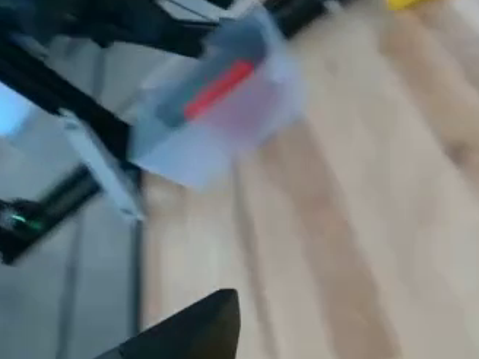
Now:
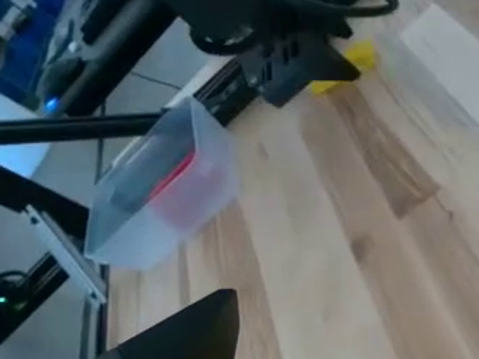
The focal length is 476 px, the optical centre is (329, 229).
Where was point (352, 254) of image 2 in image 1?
[448, 159]
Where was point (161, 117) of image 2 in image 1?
[216, 27]
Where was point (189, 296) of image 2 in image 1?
[246, 215]
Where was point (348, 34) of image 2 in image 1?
out of view
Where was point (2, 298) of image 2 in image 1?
[18, 216]
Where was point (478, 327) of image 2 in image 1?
out of view
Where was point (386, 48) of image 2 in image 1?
out of view
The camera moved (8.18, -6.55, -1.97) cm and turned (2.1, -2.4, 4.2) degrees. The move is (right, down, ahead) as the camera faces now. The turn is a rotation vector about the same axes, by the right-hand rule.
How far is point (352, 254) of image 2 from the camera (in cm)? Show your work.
In image 1: (448, 159)
Lens distortion: small
With the camera's turn undone = (448, 159) rotated by (-2.1, 2.4, -4.2) degrees = (464, 167)
Parallax in x = 464 - 352 = 112 px
Pixels from centre = 464 - 329 = 135 px
Depth = (focal length * move right - pixels from centre * move ahead) / parallax = (476 * 8.18 - 135 * (-1.97)) / 112 = (3893.68 - (-265.95)) / 112 = 4159.63 / 112 = 37.1 cm
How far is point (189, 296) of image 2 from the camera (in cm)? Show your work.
In image 1: (246, 215)
Lens distortion: small
With the camera's turn undone = (246, 215) rotated by (-2.1, 2.4, -4.2) degrees = (266, 238)
Parallax in x = 266 - 189 = 77 px
Pixels from centre = 266 - 329 = -63 px
Depth = (focal length * move right - pixels from centre * move ahead) / parallax = (476 * 8.18 - (-63) * (-1.97)) / 77 = (3893.68 - 124.11) / 77 = 3769.57 / 77 = 49.0 cm
